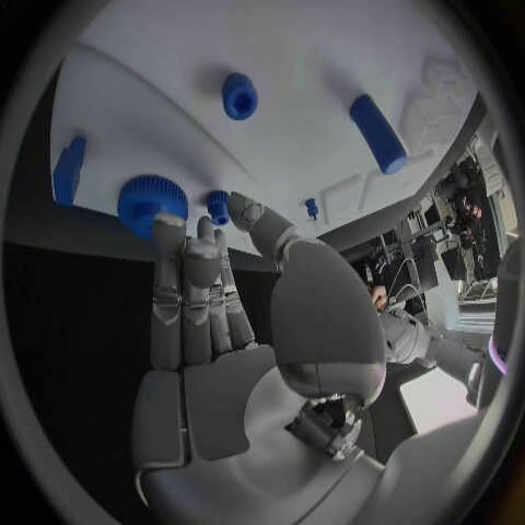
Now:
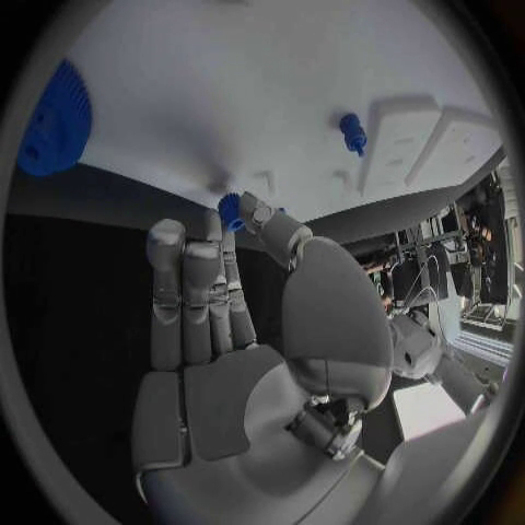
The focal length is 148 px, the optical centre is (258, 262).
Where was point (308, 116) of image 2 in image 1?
[288, 204]
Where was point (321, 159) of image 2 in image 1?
[297, 216]
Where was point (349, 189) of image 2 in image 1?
[320, 224]
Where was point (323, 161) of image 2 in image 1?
[299, 217]
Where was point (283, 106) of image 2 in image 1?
[276, 203]
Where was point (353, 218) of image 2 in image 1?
[331, 237]
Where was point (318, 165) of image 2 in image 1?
[297, 219]
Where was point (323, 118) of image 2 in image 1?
[296, 203]
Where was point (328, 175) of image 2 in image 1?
[304, 222]
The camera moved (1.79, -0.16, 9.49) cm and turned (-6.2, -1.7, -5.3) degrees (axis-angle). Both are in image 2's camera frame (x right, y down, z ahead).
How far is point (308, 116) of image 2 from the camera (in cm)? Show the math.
Match in image 1: (288, 204)
Lens distortion: too large to triangulate
Estimated depth ≈ 6.8 cm
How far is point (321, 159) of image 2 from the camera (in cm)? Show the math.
Match in image 1: (297, 216)
Lens distortion: too large to triangulate
Estimated depth ≈ 10.3 cm
